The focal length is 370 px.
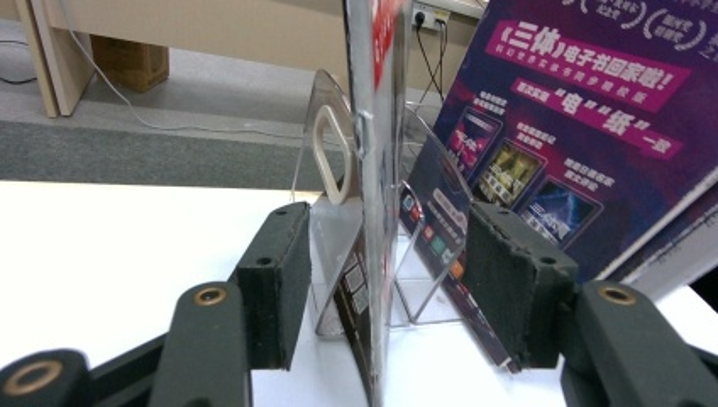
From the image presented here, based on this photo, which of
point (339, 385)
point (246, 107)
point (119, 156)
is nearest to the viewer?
point (339, 385)

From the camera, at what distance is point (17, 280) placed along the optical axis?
0.793 feet

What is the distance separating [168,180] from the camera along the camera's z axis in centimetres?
126.5

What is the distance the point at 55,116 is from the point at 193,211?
4.670ft

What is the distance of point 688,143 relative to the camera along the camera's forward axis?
7.24 inches

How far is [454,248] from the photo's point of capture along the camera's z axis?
0.251 meters

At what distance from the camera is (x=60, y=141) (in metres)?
1.248

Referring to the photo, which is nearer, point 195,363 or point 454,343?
point 195,363

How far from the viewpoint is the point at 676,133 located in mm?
188

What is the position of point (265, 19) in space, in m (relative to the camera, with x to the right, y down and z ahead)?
(-0.336, -0.660, 1.312)

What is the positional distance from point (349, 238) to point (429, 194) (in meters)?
0.084

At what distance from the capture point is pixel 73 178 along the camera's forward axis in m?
1.148

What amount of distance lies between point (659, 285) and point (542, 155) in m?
0.127

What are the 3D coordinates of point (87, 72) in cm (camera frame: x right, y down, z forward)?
(-108.9, -52.8, 146.2)

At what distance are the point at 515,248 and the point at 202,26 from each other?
4.824ft

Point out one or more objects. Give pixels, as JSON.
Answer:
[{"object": "clear acrylic rack", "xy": [334, 161]}]

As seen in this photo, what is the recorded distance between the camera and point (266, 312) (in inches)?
2.88

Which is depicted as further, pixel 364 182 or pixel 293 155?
pixel 293 155
